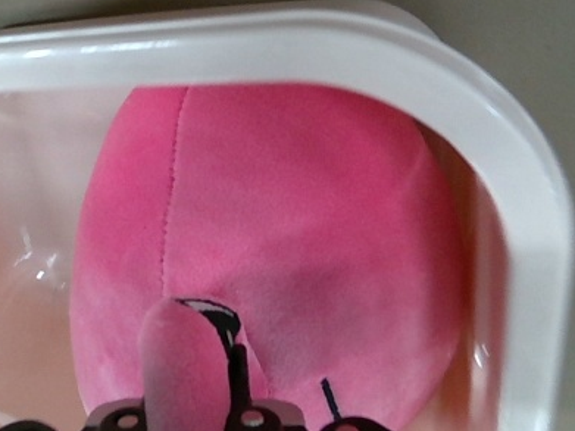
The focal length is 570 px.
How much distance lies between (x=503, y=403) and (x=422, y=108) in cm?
8.3

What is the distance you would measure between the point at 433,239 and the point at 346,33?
0.10 meters

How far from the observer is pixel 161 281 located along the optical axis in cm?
15.9

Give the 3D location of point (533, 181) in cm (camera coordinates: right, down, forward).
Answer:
(4.8, -0.7, 11.5)

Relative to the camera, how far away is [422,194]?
0.19 meters

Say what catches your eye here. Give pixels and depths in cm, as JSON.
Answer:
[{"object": "toy", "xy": [283, 209], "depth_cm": 16.9}]

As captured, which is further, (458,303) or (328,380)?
(458,303)

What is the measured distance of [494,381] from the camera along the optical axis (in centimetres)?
15.4

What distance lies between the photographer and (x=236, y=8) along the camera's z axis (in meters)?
0.25

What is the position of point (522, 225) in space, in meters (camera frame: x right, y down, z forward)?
(0.048, 0.002, 0.120)

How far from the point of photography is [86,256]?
0.17 m

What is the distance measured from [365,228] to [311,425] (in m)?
0.06

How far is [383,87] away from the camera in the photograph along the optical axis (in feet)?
0.38

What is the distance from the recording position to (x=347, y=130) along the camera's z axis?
18.2 cm

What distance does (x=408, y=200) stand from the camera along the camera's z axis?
0.19 meters

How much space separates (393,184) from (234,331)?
0.07 m

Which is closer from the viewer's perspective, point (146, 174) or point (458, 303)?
point (146, 174)
